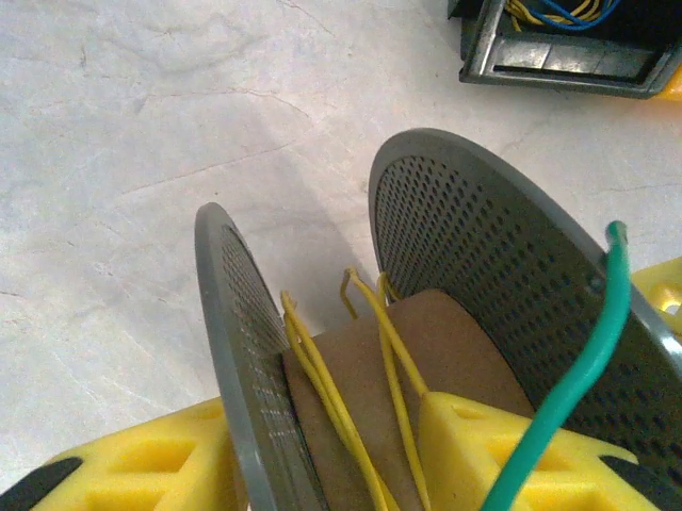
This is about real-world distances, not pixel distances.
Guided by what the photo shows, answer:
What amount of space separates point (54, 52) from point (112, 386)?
0.196 meters

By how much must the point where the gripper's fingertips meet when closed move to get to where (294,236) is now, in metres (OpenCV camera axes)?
(-0.025, -0.047, 0.156)

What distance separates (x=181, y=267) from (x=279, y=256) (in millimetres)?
57

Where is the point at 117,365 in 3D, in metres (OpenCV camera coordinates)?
(-0.123, 0.062, 0.235)

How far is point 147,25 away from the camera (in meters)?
0.246

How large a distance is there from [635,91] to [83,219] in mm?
329

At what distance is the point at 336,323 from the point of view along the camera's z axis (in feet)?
0.817

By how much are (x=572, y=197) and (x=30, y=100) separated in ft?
1.096

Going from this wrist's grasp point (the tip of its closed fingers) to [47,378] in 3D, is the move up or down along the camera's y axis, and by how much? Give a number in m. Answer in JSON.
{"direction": "down", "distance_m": 0.033}

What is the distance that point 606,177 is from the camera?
0.272 metres

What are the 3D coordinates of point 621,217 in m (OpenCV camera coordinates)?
(0.188, -0.026, 0.271)

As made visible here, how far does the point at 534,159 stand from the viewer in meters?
0.267

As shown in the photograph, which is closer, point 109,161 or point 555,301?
point 555,301

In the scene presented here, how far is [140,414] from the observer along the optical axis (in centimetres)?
23.5

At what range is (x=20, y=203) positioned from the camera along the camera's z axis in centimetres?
23.4

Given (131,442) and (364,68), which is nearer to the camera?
(131,442)

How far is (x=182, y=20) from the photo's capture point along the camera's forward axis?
24.9 centimetres

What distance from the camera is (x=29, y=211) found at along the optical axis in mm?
234

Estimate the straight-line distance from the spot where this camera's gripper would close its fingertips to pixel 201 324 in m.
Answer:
0.167

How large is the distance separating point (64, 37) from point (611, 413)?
309 mm

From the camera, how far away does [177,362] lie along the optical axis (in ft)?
0.782

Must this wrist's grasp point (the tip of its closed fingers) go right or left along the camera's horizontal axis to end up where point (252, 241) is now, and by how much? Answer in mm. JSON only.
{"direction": "left", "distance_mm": 50}

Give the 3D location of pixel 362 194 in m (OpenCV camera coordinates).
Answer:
(0.017, -0.038, 0.254)

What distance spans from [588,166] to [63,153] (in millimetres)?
323

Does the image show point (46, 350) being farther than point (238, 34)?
No

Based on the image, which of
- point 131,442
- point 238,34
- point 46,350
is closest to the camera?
point 131,442

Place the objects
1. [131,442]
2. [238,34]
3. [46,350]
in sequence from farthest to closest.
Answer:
[238,34] → [46,350] → [131,442]
